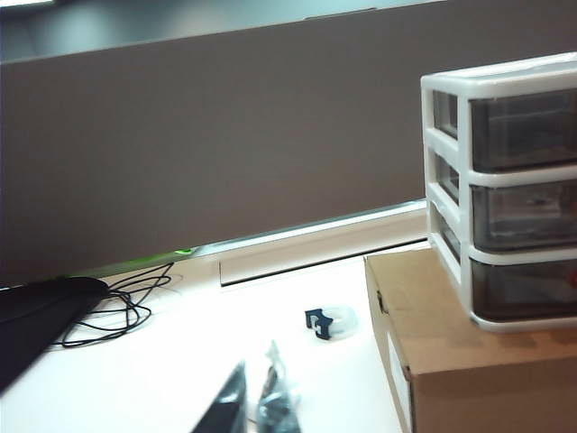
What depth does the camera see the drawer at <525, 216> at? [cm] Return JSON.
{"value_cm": 24.4}
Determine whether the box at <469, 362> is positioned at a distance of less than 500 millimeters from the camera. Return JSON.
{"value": true}
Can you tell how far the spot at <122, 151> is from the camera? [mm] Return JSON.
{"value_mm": 640}
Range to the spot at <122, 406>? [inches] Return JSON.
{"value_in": 14.9}
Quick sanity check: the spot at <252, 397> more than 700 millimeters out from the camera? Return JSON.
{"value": false}
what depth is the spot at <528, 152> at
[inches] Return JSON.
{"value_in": 9.1}
